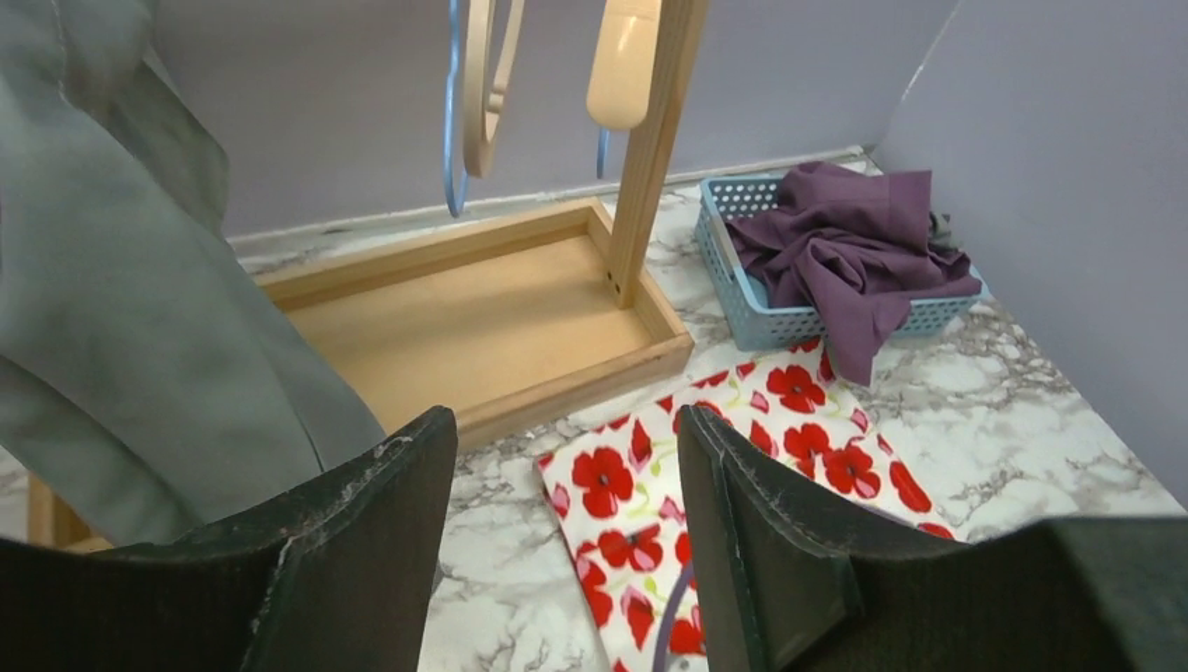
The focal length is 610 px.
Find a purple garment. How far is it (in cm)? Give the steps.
Location: (839, 258)
Opposite edges: (793, 169), (910, 311)
Apparent span = √((910 - 793)² + (311 - 169)²) = 184 px
Actual span ≈ 20.0 cm
Distance = focal length · actual span / apparent span = 610 · 20.0 / 184 = 66.3 cm
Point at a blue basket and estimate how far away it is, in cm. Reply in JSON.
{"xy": [736, 196], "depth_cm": 75.4}
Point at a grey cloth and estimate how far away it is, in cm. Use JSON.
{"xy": [180, 409], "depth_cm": 20.7}
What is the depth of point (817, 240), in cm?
61.7
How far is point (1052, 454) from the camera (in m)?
0.665
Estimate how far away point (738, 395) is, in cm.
65.5
